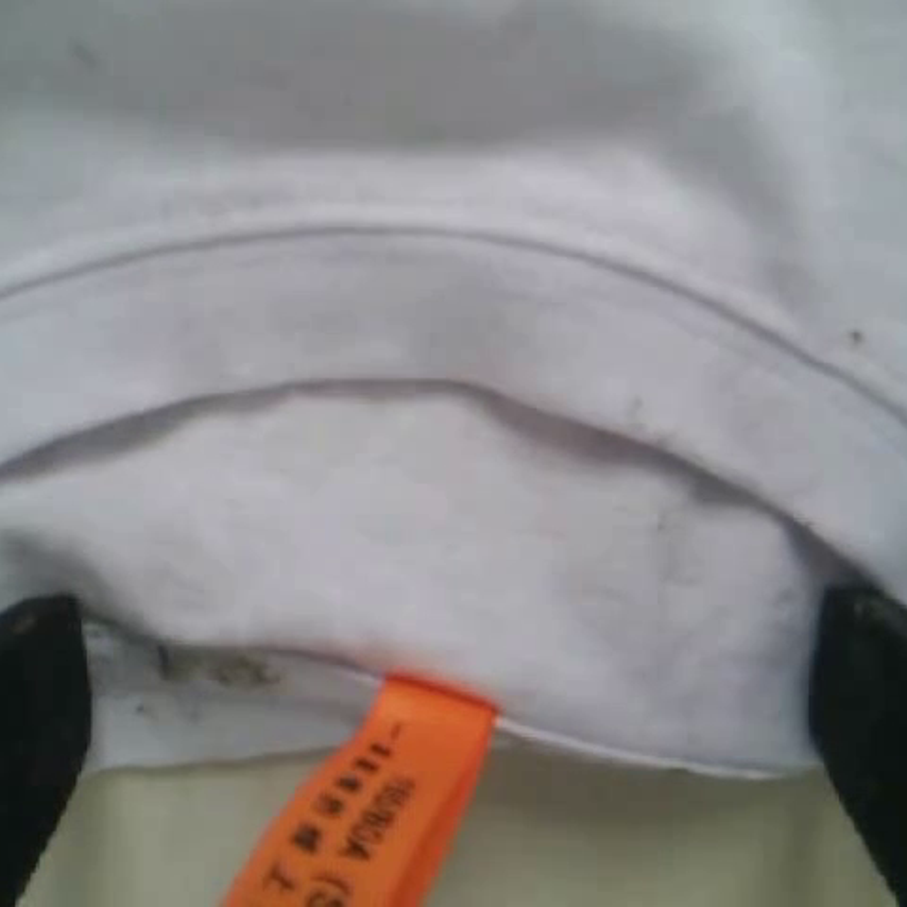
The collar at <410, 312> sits 4.5 centimetres from the gripper's fingertips.
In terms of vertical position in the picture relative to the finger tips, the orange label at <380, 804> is further down.
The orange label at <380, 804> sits 2.8 centimetres from the gripper's fingertips.
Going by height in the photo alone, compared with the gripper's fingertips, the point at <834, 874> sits lower.
